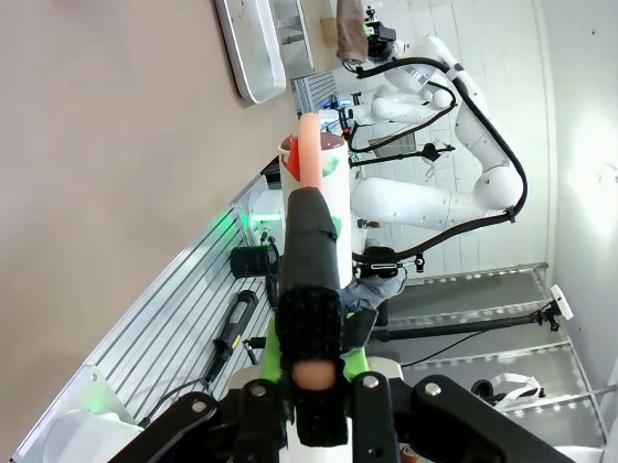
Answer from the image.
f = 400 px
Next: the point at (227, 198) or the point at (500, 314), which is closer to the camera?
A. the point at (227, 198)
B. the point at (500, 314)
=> A
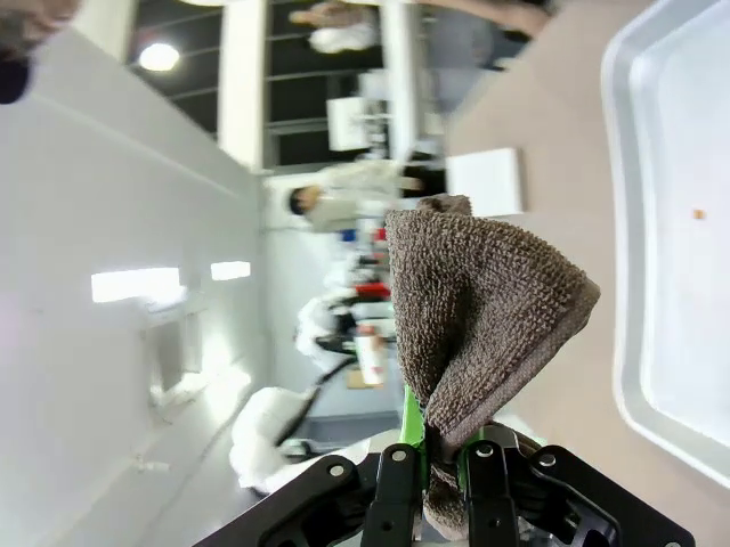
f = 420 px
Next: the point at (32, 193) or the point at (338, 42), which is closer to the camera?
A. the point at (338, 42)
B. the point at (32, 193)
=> B
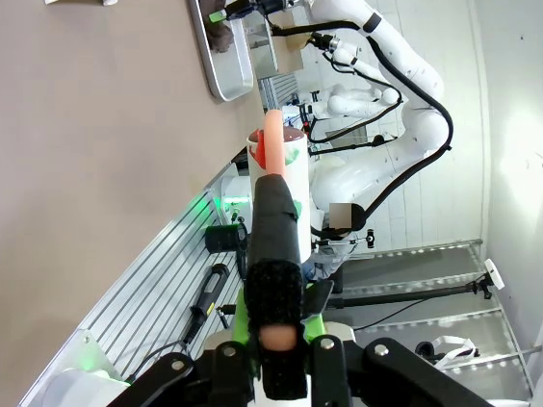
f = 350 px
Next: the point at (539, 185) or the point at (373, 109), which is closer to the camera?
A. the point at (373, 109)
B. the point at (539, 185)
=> A
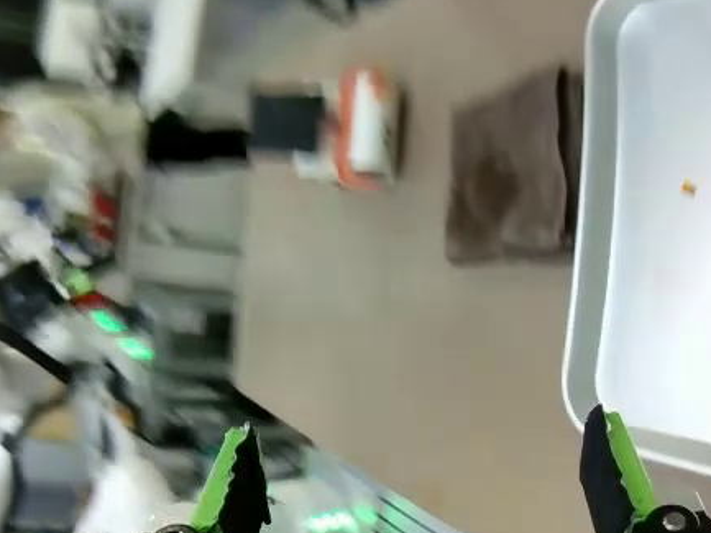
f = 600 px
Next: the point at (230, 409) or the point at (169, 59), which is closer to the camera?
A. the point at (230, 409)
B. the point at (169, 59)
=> B
